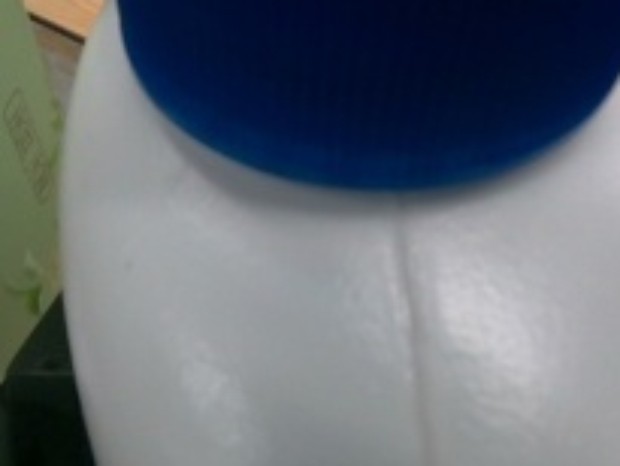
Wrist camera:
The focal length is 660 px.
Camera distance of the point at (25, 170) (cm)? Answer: 12.0cm
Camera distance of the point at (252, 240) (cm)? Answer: 6.6cm
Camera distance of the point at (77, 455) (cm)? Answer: 7.5cm
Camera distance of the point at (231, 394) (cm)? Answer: 6.1cm
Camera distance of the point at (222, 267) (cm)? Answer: 6.5cm
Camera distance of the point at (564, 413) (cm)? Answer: 6.2cm
